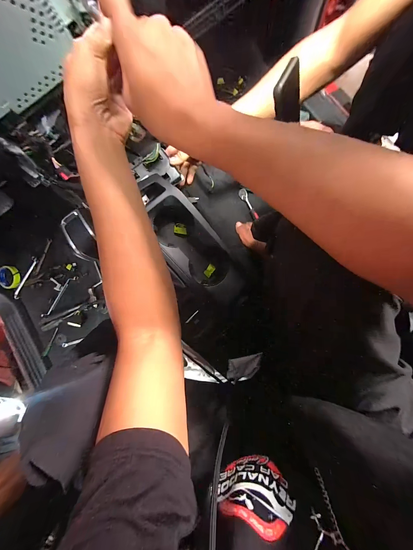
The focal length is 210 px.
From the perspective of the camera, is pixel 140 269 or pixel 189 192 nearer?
pixel 140 269

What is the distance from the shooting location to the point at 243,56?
0.731m

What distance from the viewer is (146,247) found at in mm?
267

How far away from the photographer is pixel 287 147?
0.161m

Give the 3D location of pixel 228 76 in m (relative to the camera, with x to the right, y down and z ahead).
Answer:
(0.079, -0.729, 0.780)

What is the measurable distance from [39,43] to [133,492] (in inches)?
19.52

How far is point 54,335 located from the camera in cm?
84.9

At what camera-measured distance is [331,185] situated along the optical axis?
15.2 cm

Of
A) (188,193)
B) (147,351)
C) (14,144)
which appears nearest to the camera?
(147,351)

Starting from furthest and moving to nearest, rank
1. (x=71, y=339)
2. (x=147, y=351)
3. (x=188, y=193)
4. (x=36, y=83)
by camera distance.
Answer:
(x=71, y=339)
(x=188, y=193)
(x=36, y=83)
(x=147, y=351)

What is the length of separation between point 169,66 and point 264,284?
378mm

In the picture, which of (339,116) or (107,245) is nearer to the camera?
(107,245)

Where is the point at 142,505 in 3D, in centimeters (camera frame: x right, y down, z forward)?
(-4.4, 15.8, 14.6)

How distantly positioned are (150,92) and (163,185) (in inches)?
9.93

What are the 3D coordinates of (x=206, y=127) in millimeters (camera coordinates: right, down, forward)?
(0, -127, 184)

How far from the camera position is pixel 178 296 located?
1.436ft

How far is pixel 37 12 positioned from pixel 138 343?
40.7cm

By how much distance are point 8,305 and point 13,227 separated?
32.5 centimetres

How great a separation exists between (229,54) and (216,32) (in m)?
0.067

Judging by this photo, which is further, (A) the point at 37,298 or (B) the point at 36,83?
(A) the point at 37,298

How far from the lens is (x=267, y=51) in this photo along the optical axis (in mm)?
709

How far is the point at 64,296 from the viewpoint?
87.9 cm

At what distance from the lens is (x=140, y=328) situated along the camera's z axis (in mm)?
251
